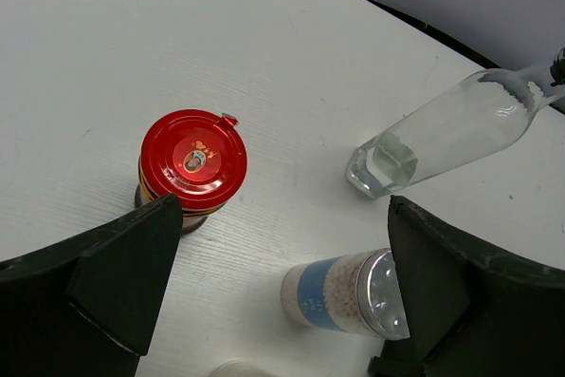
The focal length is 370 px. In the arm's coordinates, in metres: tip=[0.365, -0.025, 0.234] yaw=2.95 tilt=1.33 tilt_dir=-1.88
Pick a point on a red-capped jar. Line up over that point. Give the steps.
Red-capped jar: at (192, 158)
Spot straight below the gripper: (184, 269)
Gap right in the picture ≈ -0.026 m (as if seen from straight overhead; perspective puts the point's pixel right of the landing spot)
Gap up in the picture ≈ 0.049 m
Picture right, in the arm's axes = (cos(yaw), sin(yaw)) = (cos(2.95), sin(2.95)) = (-0.982, 0.190)
Picture up, in the arm's axes = (-sin(yaw), cos(yaw)) = (-0.190, -0.982)
Move = gap right × picture right + gap up × picture up = -0.026 × (-0.982, 0.190) + 0.049 × (-0.190, -0.982) = (0.016, -0.053) m
Goal = tip + move = (0.365, -0.025) + (0.016, -0.053) = (0.381, -0.078) m
Distance to move = √(0.016² + (-0.053)²) = 0.055 m
Lined up before the move (within 0.02 m)? 0.055 ≥ 0.02, so no
